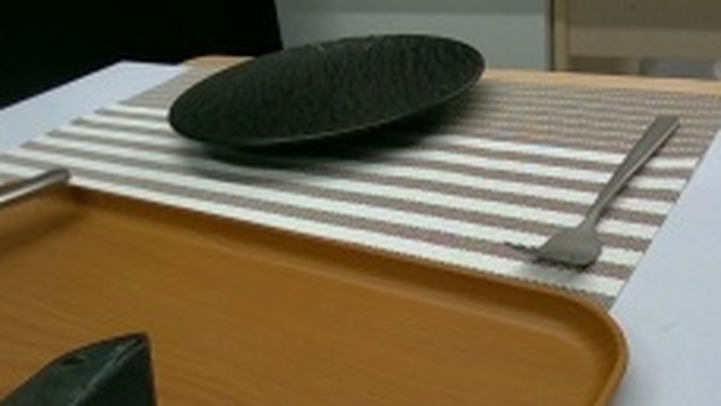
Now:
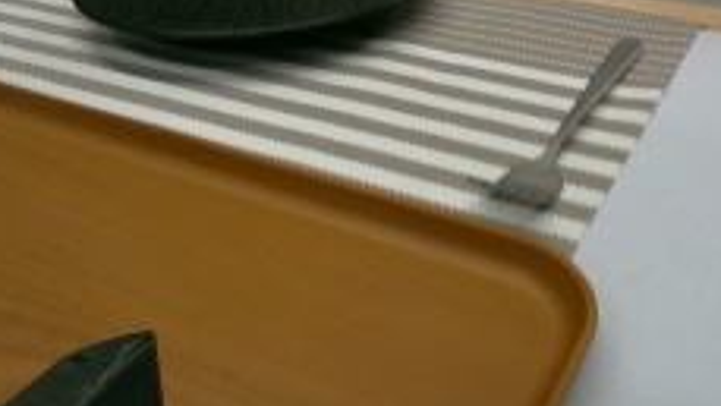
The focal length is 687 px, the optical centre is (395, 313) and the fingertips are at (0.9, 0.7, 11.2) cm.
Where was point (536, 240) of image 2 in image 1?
[573, 296]
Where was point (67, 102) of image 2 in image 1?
[162, 204]
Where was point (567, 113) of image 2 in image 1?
[605, 185]
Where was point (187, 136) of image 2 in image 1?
[262, 226]
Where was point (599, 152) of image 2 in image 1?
[637, 217]
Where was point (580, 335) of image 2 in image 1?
[611, 375]
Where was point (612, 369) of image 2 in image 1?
out of view
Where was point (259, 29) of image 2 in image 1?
[326, 133]
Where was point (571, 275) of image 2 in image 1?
[604, 323]
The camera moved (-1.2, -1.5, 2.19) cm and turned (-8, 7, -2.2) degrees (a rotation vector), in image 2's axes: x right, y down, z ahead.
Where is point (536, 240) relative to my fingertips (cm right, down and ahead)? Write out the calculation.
Same point in image 1: (573, 296)
Lens distortion: small
With the camera's turn undone = (573, 296) rotated by (8, -7, 2.2) degrees = (490, 206)
Shift in x = 490 - 536 = -46 px
Pixels from centre = 490 - 395 = 95 px
Depth = (focal length × move right - pixels from centre × move ahead) / shift = (687 × (-1.2) - 95 × 2.19) / (-46) = (-824.4 - 208.05) / (-46) = -1032.45 / (-46) = 22.4 cm
Right of the camera = (x - centre x) × depth / focal length = (536 - 395) × 22.4 / 687 = 4.6 cm
Down from the camera = (y - centre y) × depth / focal length = (240 - 313) × 22.4 / 687 = -2.4 cm
From the fingertips = (right, down, depth) - fingertips = (4.6, -2.4, 22.4) - (0.9, 0.7, 11.2) = (3.7, -3.1, 11.2) cm
Between the fingers? no
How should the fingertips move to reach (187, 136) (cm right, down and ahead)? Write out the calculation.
Same point in image 1: (262, 226)
Lens distortion: small
With the camera's turn undone = (262, 226) rotated by (8, -7, 2.2) degrees = (173, 114)
Shift in y = 114 - 136 = -22 px
Pixels from centre = 114 - 313 = -199 px
Depth = (focal length × move down - pixels from centre × move ahead) / shift = (687 × (-1.5) - (-199) × 2.19) / (-22) = (-1030.5 - (-435.81)) / (-22) = -594.69 / (-22) = 27.0 cm
Right of the camera = (x - centre x) × depth / focal length = (187 - 395) × 27.0 / 687 = -8.2 cm
Down from the camera = (y - centre y) × depth / focal length = (136 - 313) × 27.0 / 687 = -7.0 cm
From the fingertips = (right, down, depth) - fingertips = (-8.2, -7.0, 27.0) - (0.9, 0.7, 11.2) = (-9.1, -7.7, 15.8) cm
Between the fingers? no
